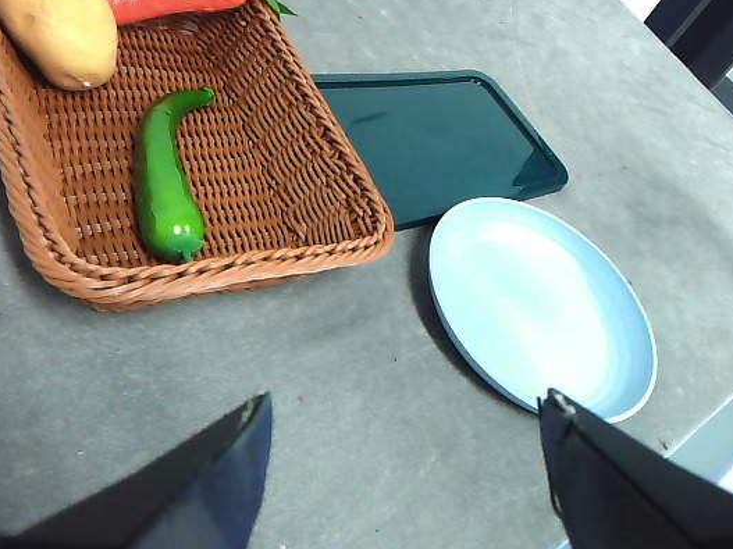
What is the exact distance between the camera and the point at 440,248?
47.0cm

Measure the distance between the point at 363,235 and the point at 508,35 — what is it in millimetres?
493

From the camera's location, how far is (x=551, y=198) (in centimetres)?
59.2

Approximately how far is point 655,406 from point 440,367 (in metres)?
0.192

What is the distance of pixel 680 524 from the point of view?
0.252ft

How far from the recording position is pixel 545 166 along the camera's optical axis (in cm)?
61.4

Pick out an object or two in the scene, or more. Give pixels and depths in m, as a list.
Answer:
- brown wicker basket (308, 159): 0.418 m
- dark green tray (440, 138): 0.566 m
- green pepper (166, 182): 0.357 m

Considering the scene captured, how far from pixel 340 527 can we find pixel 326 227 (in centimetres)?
17.9

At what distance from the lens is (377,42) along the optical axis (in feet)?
2.054

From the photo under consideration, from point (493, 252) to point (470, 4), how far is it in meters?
0.407

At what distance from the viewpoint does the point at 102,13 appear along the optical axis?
0.384 metres

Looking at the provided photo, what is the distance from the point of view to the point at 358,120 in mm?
533

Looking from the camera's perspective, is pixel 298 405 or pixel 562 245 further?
pixel 562 245

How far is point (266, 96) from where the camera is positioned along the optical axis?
0.446 meters

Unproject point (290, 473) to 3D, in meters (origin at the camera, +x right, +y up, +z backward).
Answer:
(-0.039, -0.103, -0.330)

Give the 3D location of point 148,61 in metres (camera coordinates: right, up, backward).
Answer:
(-0.151, 0.148, -0.456)

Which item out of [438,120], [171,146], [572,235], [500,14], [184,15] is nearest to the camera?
[171,146]

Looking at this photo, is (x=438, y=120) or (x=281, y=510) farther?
(x=438, y=120)
